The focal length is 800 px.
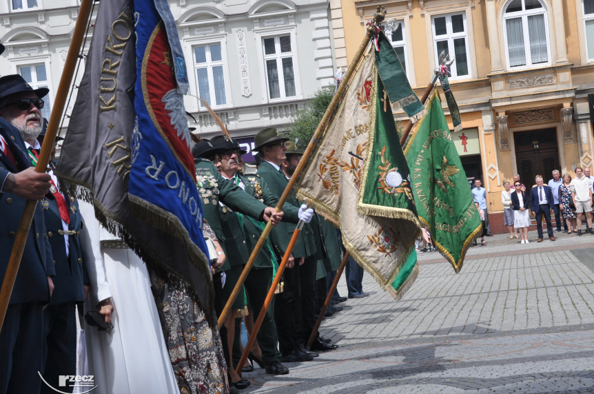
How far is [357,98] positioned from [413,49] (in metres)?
21.2

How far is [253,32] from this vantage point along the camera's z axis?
27.6m

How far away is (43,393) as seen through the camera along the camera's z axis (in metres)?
4.06

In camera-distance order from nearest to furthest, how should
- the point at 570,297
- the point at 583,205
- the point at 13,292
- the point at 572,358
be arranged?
1. the point at 13,292
2. the point at 572,358
3. the point at 570,297
4. the point at 583,205

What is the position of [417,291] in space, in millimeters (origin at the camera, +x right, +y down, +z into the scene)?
(2021, 1583, 13372)

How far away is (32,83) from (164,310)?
82.8 feet

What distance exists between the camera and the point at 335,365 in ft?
24.0

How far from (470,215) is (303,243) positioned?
1.82 meters

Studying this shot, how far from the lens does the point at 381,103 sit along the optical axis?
7.01m

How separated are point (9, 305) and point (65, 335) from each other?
0.71m

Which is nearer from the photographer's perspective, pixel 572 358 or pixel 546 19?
pixel 572 358

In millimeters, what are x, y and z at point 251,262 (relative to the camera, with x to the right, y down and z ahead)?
(-348, 502, 6172)

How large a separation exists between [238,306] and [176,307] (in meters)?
1.68

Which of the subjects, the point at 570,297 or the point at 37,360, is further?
the point at 570,297

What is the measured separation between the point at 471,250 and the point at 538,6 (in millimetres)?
10038

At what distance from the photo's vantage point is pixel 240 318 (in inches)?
276

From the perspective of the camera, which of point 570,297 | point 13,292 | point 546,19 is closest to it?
point 13,292

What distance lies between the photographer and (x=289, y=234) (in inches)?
323

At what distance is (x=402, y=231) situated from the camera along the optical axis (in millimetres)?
6897

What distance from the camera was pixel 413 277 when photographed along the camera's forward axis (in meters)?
7.08

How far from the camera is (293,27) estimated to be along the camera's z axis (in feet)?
90.3

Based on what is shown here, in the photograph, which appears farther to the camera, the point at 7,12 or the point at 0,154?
the point at 7,12

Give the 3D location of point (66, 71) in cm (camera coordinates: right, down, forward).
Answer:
(-95, -52, 330)
